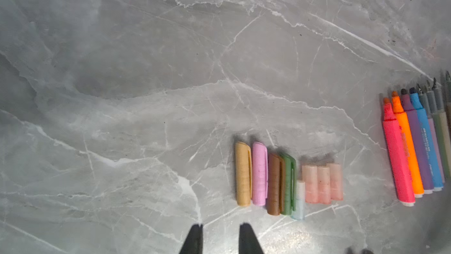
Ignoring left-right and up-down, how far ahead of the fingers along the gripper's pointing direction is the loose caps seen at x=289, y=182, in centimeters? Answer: about 10.7 centimeters
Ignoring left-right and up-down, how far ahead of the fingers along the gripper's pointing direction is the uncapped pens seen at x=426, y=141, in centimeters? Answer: about 16.2 centimeters
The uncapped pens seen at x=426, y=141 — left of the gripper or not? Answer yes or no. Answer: no
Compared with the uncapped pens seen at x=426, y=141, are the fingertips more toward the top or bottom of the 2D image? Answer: bottom
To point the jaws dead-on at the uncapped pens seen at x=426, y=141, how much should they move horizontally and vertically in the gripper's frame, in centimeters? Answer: right: 25.8 centimeters, then down: 6.1 centimeters
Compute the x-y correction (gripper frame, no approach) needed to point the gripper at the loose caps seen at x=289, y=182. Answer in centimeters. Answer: right: 7.1 centimeters, then down: 7.2 centimeters
